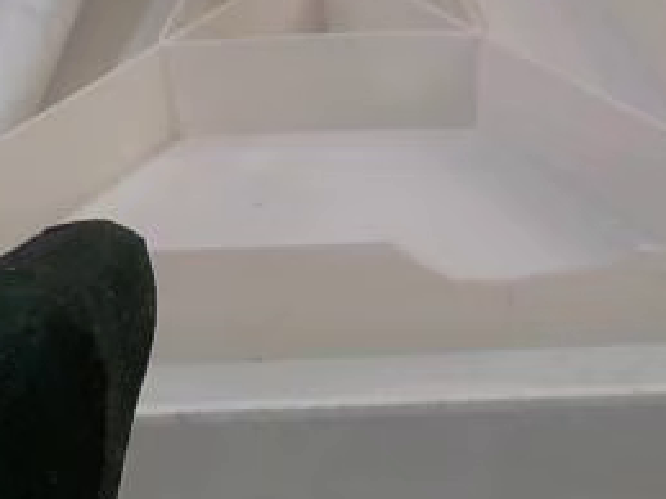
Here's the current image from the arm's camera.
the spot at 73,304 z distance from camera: 8.4 cm
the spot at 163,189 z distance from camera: 29.9 cm
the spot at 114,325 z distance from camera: 9.2 cm
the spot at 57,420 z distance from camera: 8.0 cm
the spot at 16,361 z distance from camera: 7.5 cm
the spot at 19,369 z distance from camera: 7.5 cm
